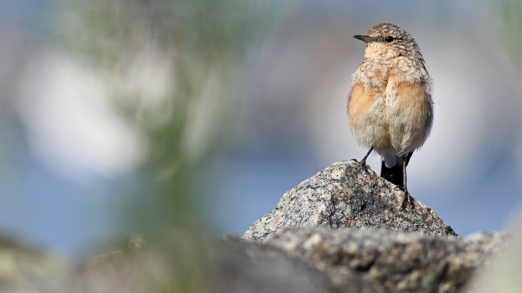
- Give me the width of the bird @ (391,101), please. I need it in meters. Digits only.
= 0.057
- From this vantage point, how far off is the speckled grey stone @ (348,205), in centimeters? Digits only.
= 55.2
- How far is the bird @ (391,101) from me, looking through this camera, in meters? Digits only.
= 0.628
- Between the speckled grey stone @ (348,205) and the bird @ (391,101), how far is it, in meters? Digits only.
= 0.104
